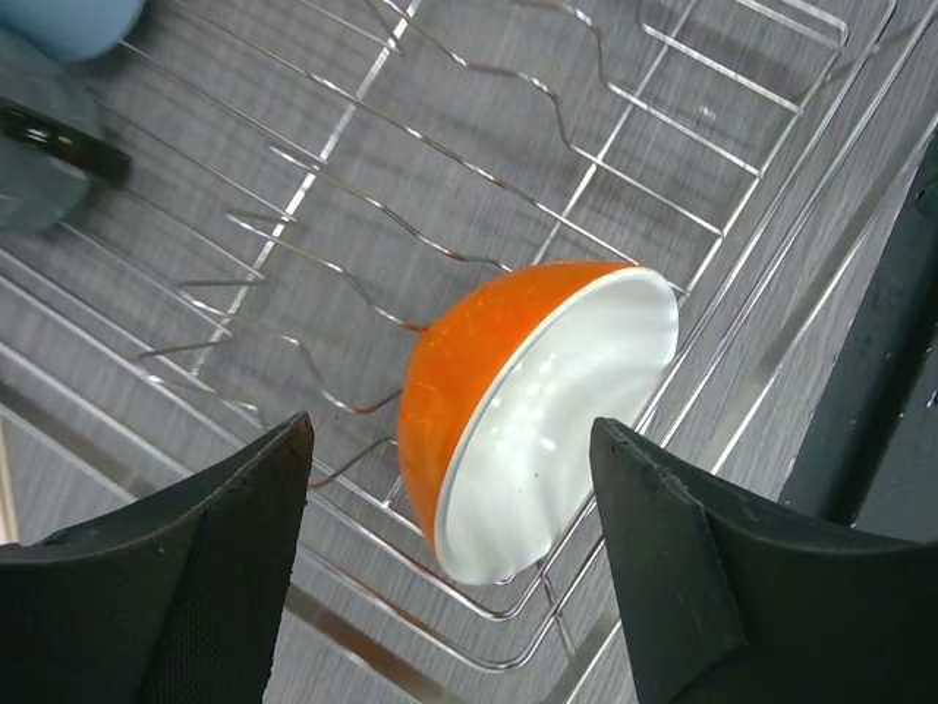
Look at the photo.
Input: How far do the fingertips need to slide left or right to match up with the dish rack at (x=349, y=162)? A rough figure will do. Use a full sentence.
Output: The left/right displacement of the dish rack at (x=349, y=162) relative to the tool tip is 6 cm left.
Input: How far ahead, along the approach direction, is the dish rack at (x=349, y=162) from the gripper fingers? A rough figure will do. Use a full sentence.
Output: To be level with the dish rack at (x=349, y=162), the gripper must still advance 18 cm.
